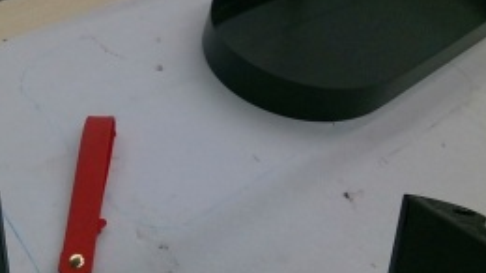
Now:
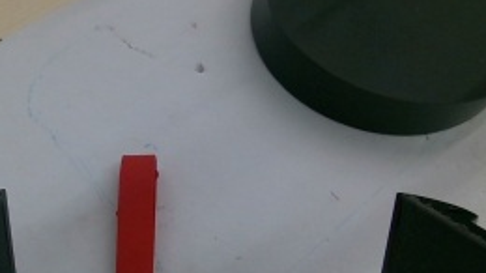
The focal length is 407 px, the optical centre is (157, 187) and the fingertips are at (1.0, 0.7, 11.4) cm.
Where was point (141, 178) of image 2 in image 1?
[100, 133]
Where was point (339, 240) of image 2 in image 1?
[257, 188]
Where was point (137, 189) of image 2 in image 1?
[96, 138]
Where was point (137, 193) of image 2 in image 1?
[95, 140]
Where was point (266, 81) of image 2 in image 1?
[210, 79]
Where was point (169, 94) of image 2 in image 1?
[132, 83]
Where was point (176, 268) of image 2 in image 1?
[122, 199]
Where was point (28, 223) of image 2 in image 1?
[8, 162]
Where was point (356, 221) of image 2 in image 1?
[271, 176]
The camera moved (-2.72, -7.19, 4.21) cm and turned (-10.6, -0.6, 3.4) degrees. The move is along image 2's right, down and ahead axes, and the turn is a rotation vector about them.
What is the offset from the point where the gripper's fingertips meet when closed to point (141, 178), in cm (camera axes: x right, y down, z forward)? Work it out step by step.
In image 1: (100, 133)
Lens distortion: small
Without the rotation = (100, 133) rotated by (10.6, 0.6, -3.4) degrees = (97, 57)
Disparity in y = 57 - 178 = -121 px
Pixels from centre = 57 - 187 = -130 px
Depth = (focal length × move down - pixels from centre × move ahead) / disparity = (407 × (-7.19) - (-130) × 4.21) / (-121) = (-2926.33 - (-547.3)) / (-121) = -2379.03 / (-121) = 19.7 cm
Right of the camera = (x - centre x) × depth / focal length = (141 - 157) × 19.7 / 407 = -0.8 cm
Down from the camera = (y - centre y) × depth / focal length = (178 - 187) × 19.7 / 407 = -0.4 cm
Offset = (right, down, depth) - fingertips = (-0.8, -0.4, 19.7) - (1.0, 0.7, 11.4) = (-1.8, -1.1, 8.3) cm
Between the fingers? no
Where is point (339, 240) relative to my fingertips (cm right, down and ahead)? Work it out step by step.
In image 1: (257, 188)
Lens distortion: small
Without the rotation = (257, 188) rotated by (10.6, 0.6, -3.4) degrees = (261, 106)
Disparity in y = 106 - 240 = -134 px
Pixels from centre = 106 - 187 = -81 px
Depth = (focal length × move down - pixels from centre × move ahead) / disparity = (407 × (-7.19) - (-81) × 4.21) / (-134) = (-2926.33 - (-341.01)) / (-134) = -2585.32 / (-134) = 19.3 cm
Right of the camera = (x - centre x) × depth / focal length = (339 - 157) × 19.3 / 407 = 8.6 cm
Down from the camera = (y - centre y) × depth / focal length = (240 - 187) × 19.3 / 407 = 2.5 cm
Offset = (right, down, depth) - fingertips = (8.6, 2.5, 19.3) - (1.0, 0.7, 11.4) = (7.6, 1.8, 7.9) cm
Between the fingers? no
